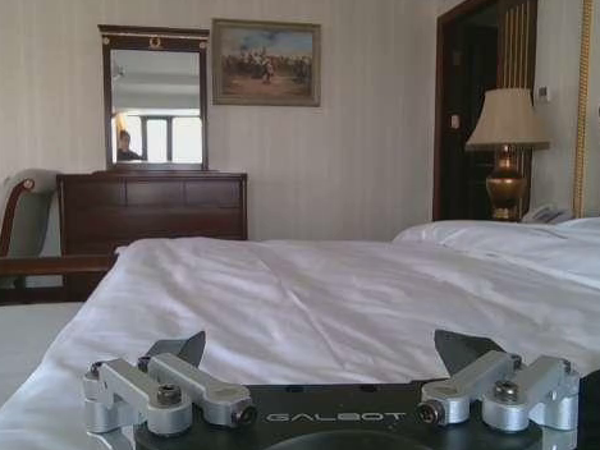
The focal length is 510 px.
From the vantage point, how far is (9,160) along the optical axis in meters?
3.413

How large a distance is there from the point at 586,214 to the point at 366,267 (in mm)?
1834

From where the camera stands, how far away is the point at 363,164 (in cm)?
399.1

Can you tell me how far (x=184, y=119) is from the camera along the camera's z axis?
142.18 inches

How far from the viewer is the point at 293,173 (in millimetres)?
3872

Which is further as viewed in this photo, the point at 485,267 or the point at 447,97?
the point at 447,97

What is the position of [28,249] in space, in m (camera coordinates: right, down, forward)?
(-1.660, 0.153, 3.056)

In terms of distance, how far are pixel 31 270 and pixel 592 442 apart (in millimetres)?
1647

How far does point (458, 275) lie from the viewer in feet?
3.728

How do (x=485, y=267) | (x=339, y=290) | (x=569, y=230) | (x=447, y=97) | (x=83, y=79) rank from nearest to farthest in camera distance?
(x=339, y=290) < (x=485, y=267) < (x=569, y=230) < (x=83, y=79) < (x=447, y=97)

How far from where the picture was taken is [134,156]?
3.557 meters

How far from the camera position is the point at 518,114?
8.779 ft

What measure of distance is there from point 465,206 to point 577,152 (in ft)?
4.694

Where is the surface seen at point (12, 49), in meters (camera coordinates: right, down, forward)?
(-1.942, -1.188, 3.359)

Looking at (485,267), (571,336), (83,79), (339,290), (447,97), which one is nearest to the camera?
(571,336)

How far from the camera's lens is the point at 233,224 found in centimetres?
331.4

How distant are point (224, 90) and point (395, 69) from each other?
1363mm

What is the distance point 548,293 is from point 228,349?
2.232ft

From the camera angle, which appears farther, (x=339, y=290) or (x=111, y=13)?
(x=111, y=13)

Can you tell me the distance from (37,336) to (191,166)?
2.505m

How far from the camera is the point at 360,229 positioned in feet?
13.225

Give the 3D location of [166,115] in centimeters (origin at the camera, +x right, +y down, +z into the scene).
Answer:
(-94.6, -77.9, 358.0)

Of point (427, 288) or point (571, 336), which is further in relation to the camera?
point (427, 288)
